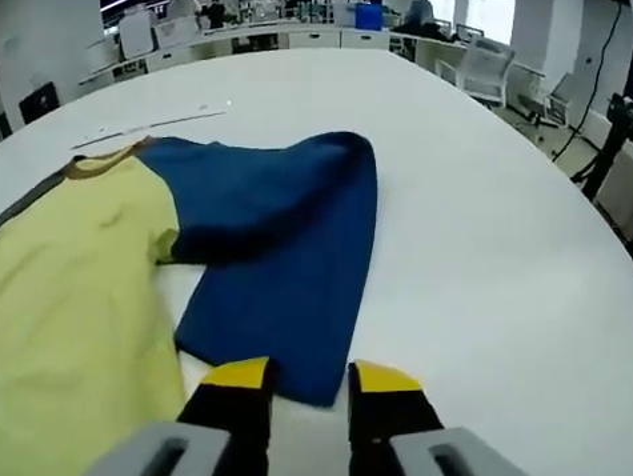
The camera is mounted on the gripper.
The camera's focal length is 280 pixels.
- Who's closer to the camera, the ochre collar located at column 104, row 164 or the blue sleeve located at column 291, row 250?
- The blue sleeve.
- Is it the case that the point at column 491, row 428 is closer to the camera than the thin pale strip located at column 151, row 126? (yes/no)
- Yes.
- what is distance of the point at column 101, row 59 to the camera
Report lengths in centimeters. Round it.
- ~144 cm.
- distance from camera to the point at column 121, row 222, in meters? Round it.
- ~0.18 m.
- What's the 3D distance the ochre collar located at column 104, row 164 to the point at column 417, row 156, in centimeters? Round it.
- ~35 cm.
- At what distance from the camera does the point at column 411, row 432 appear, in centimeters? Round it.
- ~6 cm.
